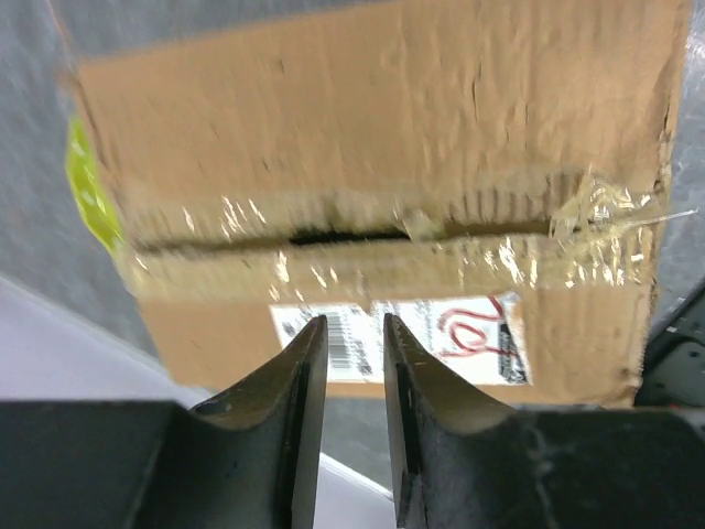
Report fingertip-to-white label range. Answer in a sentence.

I estimate 8.2 cm.

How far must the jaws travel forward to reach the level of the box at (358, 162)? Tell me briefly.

Around 7.4 cm forward.

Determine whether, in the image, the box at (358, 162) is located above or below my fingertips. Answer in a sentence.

The box at (358, 162) appears above the fingertips in the image.

